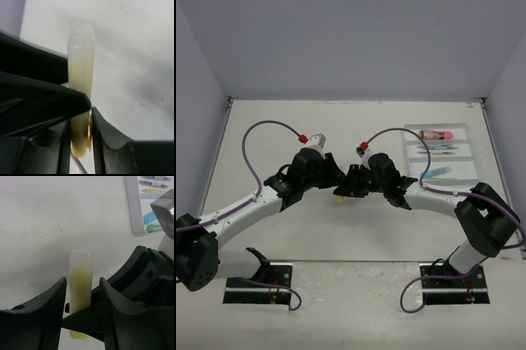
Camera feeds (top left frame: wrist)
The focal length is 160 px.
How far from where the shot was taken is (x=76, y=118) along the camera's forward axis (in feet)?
0.353

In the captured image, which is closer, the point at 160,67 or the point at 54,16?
the point at 160,67

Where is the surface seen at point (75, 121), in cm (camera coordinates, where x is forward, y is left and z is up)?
(11.0, 0.8, -2.3)

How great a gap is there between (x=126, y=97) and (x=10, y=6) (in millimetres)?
509

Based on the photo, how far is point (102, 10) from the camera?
26.2 cm

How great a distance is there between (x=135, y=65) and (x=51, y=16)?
0.847ft

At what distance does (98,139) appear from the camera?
7.5 cm

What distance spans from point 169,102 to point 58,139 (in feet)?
0.528

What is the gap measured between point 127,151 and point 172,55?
18.5 cm

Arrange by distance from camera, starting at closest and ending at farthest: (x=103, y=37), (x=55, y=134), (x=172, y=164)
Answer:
(x=172, y=164) < (x=55, y=134) < (x=103, y=37)

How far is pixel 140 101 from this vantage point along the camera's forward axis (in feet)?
0.718

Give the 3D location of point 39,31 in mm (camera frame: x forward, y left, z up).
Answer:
(432, 130, 152)

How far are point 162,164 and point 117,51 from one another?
225 millimetres

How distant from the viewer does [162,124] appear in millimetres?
199

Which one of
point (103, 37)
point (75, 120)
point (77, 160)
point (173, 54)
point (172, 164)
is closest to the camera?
point (172, 164)

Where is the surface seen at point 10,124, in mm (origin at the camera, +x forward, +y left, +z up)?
(82, 40, -20)

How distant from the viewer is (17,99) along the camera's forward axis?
74mm

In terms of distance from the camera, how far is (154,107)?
0.205m

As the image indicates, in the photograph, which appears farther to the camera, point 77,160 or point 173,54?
point 77,160

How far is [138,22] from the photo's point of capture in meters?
0.216

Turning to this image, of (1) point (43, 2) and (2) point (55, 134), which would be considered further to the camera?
(1) point (43, 2)

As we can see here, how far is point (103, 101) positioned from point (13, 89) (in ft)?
0.688

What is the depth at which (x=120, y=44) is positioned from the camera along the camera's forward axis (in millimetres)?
239
